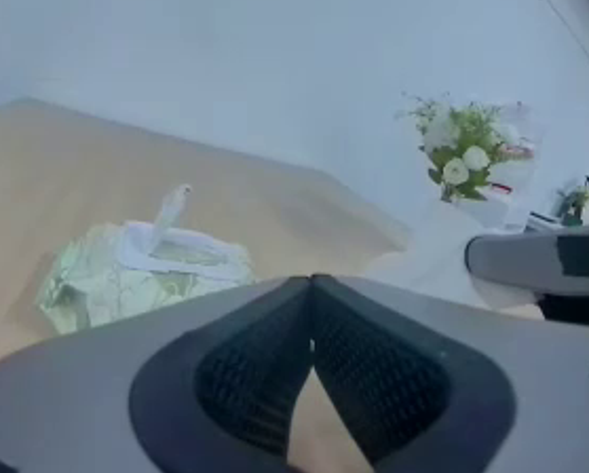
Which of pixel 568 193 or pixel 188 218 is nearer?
pixel 188 218

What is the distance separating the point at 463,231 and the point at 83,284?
248 millimetres

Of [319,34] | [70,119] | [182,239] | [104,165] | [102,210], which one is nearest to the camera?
[182,239]

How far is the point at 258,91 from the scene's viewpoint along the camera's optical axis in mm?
939

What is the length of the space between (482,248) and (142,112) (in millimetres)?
946

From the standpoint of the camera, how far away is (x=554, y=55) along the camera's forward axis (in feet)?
4.860

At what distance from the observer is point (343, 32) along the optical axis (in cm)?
93.6

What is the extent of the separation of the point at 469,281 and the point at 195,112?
3.019ft

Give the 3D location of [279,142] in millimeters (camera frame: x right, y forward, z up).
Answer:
(-53, 1054, 316)

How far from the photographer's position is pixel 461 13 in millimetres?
1077

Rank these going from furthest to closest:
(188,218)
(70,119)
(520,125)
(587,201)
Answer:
1. (587,201)
2. (520,125)
3. (70,119)
4. (188,218)

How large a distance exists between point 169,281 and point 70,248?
0.107 metres

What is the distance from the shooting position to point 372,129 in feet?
3.861

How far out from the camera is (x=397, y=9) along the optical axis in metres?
0.963

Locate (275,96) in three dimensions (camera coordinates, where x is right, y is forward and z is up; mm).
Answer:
(-67, 967, 452)

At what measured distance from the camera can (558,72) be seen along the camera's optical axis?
61.61 inches

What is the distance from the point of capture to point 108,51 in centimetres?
72.0

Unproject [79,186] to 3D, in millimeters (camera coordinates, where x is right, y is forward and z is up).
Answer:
(-311, 417, 54)

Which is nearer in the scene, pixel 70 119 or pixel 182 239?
pixel 182 239

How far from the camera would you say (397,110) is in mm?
1185

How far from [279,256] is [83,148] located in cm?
43.8

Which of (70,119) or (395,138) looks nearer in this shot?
(70,119)

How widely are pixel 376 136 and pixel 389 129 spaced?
0.224 ft
